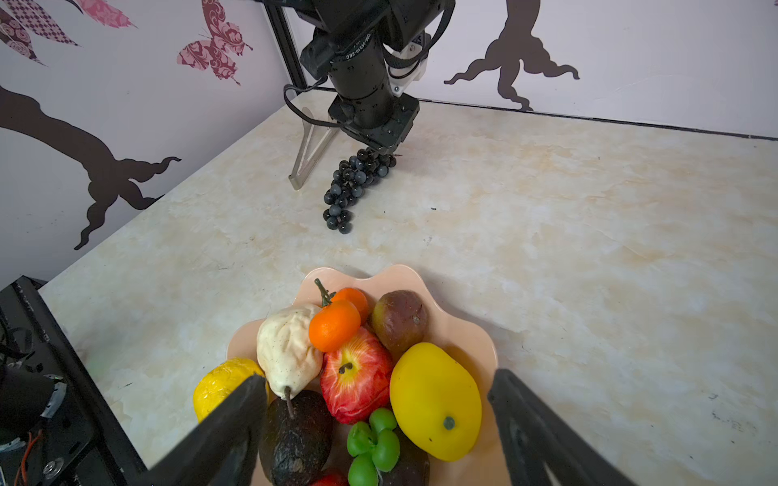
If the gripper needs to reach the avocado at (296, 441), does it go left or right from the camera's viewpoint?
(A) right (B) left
B
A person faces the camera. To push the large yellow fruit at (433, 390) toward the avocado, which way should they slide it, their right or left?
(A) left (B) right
B
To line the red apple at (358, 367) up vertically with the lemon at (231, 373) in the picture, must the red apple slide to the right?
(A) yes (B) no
B
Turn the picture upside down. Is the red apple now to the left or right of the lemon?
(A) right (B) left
B
